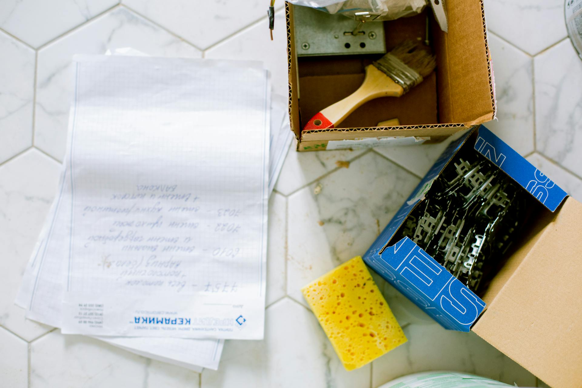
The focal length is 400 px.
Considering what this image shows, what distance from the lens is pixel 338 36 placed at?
55 cm

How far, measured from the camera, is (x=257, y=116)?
59 cm

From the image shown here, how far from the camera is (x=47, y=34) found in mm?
601

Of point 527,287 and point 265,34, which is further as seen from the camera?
point 265,34

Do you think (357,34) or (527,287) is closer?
(527,287)

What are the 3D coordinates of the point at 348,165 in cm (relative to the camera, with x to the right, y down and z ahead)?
(9, -4, 60)

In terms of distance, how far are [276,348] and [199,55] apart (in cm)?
45

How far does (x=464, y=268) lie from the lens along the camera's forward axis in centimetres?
49

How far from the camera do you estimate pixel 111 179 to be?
1.90 ft

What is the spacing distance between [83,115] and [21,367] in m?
0.38

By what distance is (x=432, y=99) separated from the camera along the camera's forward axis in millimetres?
573

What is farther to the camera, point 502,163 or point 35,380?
point 35,380

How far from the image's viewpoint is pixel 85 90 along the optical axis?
1.93ft

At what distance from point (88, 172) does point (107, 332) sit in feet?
0.76

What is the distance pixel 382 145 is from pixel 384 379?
0.34 metres

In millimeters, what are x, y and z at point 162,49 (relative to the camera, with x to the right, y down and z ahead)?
(-192, -217, 604)

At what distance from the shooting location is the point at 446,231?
50 centimetres

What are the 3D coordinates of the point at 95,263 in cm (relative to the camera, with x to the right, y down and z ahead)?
(-28, 10, 58)

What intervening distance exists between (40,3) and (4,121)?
7.2 inches

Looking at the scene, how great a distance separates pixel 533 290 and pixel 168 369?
0.49 metres

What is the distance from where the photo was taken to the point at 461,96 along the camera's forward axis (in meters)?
0.50
